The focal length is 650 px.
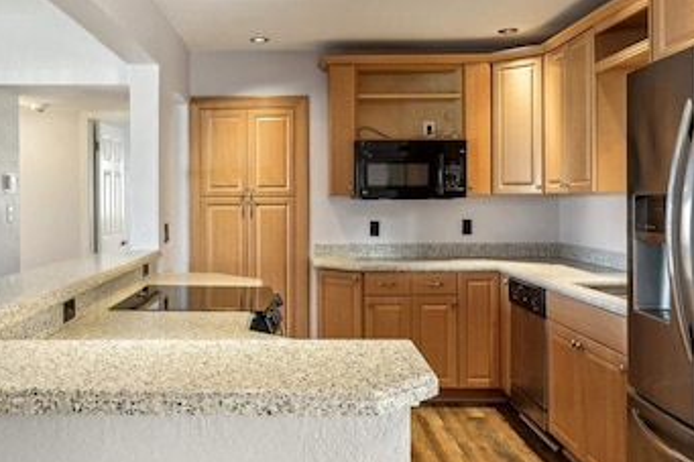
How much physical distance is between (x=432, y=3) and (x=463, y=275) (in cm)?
166

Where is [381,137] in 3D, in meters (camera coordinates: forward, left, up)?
(4.57, -0.23, 0.66)

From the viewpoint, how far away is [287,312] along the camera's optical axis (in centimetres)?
466

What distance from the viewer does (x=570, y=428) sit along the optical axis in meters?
3.20

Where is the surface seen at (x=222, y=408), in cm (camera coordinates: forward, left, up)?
(97, 19, -27)

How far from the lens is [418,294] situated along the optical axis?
13.5 feet

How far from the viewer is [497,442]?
3.57m

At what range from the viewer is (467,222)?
4786mm

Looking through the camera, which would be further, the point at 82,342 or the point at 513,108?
the point at 513,108

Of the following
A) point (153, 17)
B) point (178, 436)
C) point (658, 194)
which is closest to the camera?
point (178, 436)

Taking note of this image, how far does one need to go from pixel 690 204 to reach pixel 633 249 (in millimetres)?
420

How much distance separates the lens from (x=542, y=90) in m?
4.15

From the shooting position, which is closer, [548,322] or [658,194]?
[658,194]

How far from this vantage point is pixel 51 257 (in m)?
5.69

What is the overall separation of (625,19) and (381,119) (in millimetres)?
1834

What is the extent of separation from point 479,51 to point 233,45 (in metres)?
1.73

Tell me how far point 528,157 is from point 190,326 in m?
2.84

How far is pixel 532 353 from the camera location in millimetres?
3669

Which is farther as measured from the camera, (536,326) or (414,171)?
(414,171)

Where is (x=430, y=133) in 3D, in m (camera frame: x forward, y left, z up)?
(4.56, -0.57, 0.69)

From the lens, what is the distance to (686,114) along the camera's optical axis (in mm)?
1730

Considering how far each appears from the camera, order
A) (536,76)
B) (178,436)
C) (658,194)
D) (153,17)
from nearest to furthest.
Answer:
(178,436) < (658,194) < (153,17) < (536,76)

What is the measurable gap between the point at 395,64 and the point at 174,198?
5.89 feet
